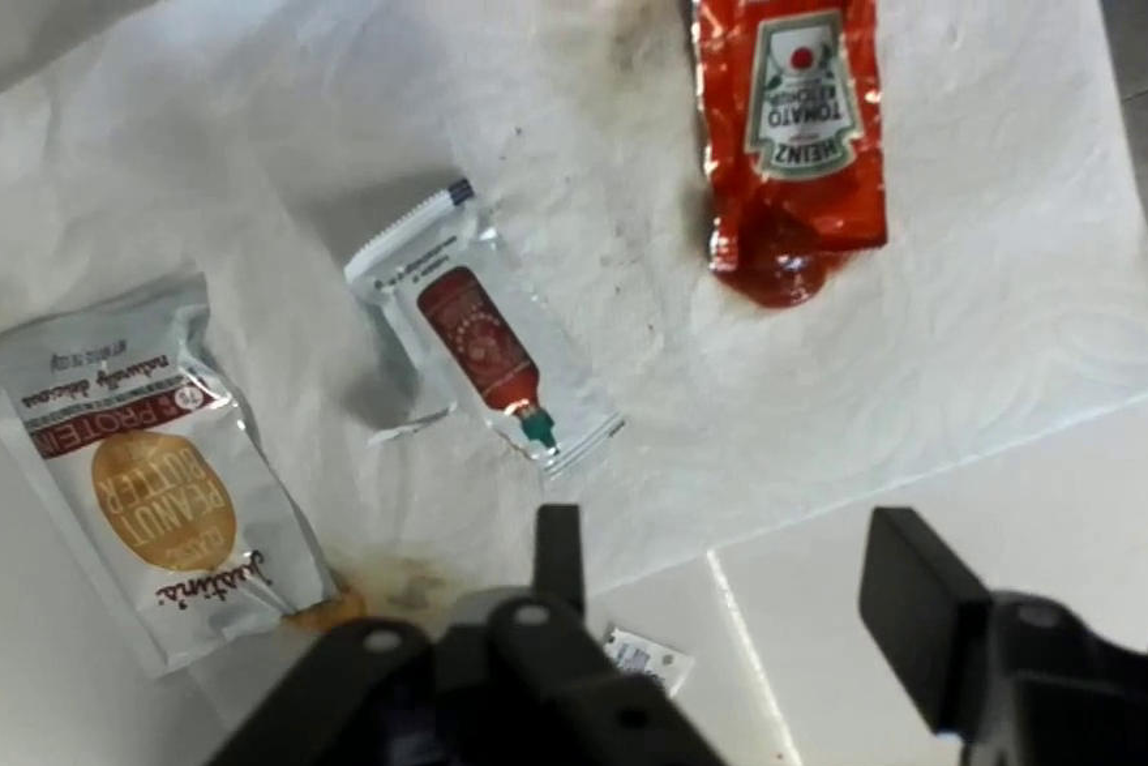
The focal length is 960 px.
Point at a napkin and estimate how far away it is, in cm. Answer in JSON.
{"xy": [958, 326], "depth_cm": 23.2}
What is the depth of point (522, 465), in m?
0.255
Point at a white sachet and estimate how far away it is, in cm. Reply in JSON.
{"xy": [501, 339], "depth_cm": 23.2}
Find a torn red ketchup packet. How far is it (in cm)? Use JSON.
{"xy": [800, 116], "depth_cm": 21.6}
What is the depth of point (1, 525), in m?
0.272
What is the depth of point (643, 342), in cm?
24.1
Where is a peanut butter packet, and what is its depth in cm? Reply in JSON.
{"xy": [163, 501], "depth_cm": 25.7}
